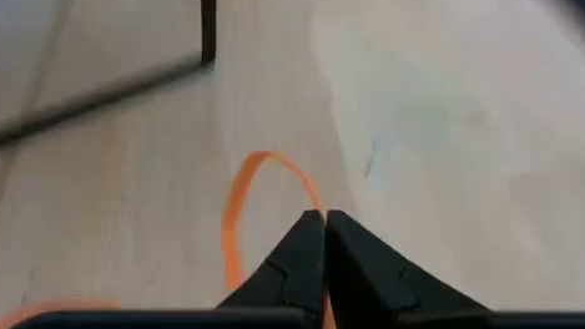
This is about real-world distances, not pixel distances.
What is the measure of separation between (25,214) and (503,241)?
25.9 cm

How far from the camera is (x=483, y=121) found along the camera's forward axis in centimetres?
29.8

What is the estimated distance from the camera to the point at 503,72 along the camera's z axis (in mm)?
343

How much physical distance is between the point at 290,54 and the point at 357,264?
0.848ft

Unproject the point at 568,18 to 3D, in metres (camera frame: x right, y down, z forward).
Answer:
(0.292, -0.155, 0.426)

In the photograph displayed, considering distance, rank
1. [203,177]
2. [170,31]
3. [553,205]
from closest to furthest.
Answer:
[203,177] → [553,205] → [170,31]

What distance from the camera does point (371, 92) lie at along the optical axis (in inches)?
11.71

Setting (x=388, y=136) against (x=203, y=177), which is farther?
(x=388, y=136)

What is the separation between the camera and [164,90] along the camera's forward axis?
264 millimetres

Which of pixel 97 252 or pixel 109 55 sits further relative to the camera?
pixel 109 55

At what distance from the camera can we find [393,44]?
0.342m

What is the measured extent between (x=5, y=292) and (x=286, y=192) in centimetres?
14.2

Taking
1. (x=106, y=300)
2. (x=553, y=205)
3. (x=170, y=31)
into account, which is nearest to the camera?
(x=106, y=300)

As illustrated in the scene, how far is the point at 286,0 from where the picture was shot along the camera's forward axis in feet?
1.171

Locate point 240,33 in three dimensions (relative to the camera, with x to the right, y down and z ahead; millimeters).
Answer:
(-42, -105, 317)

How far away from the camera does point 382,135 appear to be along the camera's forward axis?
0.273 metres

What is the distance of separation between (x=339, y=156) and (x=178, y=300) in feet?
0.420

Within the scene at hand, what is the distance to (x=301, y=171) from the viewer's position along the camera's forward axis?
0.242 meters

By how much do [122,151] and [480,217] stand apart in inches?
8.46

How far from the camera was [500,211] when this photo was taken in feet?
0.815

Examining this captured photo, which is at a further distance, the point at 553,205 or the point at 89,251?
the point at 553,205

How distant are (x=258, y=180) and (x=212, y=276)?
2.46 inches

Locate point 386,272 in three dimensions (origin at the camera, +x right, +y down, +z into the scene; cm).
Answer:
(1.6, 1.9, 7.0)
